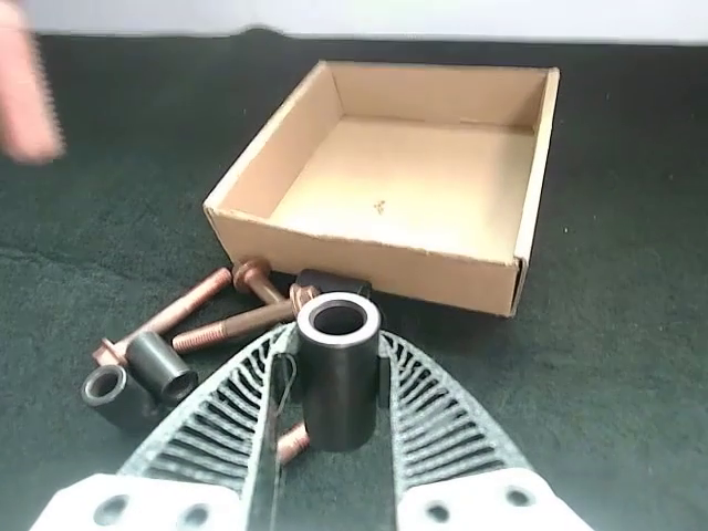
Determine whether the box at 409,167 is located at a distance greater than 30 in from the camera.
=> No
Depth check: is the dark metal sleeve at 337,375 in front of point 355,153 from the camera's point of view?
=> Yes
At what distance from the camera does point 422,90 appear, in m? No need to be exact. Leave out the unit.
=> 0.34
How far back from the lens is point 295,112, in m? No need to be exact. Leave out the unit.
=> 0.31
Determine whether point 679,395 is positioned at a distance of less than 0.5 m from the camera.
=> Yes
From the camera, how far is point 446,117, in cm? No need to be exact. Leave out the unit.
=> 35
